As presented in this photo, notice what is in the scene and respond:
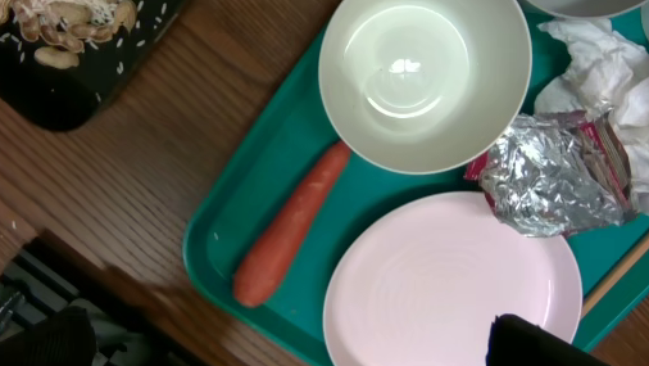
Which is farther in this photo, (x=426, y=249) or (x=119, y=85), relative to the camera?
(x=426, y=249)

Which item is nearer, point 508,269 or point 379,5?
point 379,5

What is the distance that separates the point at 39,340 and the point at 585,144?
25.7cm

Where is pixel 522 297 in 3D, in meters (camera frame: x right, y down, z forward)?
(0.150, 0.087, 0.327)

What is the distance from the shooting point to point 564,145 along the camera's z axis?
0.24m

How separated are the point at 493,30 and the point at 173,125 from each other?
0.21 m

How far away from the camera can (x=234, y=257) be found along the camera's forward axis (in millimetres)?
304

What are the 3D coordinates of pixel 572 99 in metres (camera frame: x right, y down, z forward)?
(0.160, -0.054, 0.282)

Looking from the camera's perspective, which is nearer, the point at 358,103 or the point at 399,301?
the point at 358,103

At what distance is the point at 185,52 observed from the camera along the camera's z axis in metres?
0.27

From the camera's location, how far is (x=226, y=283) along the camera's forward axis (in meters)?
0.31

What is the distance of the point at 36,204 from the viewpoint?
0.29m

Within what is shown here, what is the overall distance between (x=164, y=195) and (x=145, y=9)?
125 millimetres

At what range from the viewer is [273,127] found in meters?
0.28

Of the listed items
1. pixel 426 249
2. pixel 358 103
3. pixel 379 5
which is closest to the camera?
pixel 379 5

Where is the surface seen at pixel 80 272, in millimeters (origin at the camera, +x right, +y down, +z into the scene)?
(-184, 68, 299)

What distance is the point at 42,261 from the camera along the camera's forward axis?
0.28 m

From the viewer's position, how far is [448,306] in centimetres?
32.5

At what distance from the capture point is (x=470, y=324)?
1.086 ft

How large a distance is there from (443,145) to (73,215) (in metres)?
0.26

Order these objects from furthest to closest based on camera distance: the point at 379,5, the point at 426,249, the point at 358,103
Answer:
the point at 426,249, the point at 358,103, the point at 379,5

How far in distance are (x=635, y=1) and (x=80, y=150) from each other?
1.178 ft

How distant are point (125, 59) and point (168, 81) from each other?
0.03m
